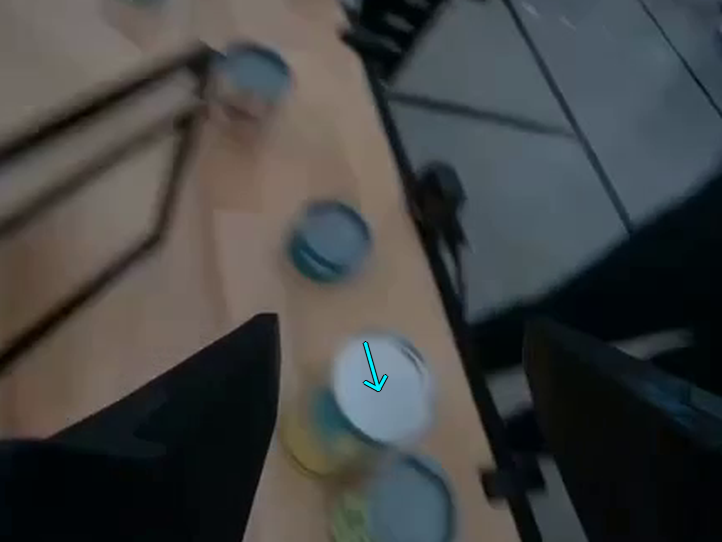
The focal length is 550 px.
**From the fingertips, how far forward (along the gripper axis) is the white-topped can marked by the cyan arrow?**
161mm

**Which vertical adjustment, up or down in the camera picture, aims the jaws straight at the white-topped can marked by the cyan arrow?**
down

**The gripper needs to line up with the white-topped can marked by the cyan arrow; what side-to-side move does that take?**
left by 3mm

